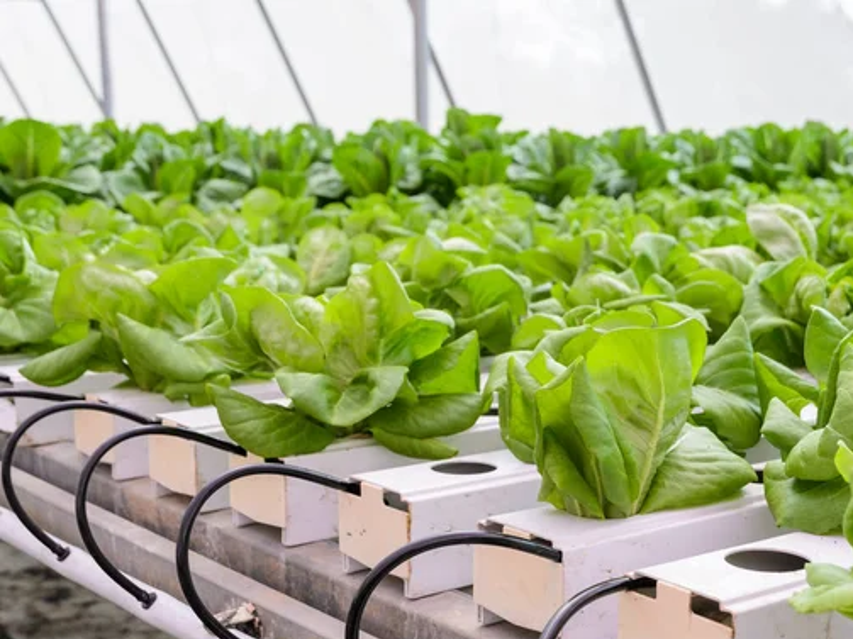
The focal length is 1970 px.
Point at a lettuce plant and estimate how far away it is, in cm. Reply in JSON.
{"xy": [356, 372], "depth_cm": 154.0}
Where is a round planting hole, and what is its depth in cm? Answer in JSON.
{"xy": [767, 561], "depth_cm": 123.6}
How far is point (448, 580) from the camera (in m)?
1.378
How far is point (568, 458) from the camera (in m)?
1.291
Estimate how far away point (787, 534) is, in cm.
126.9
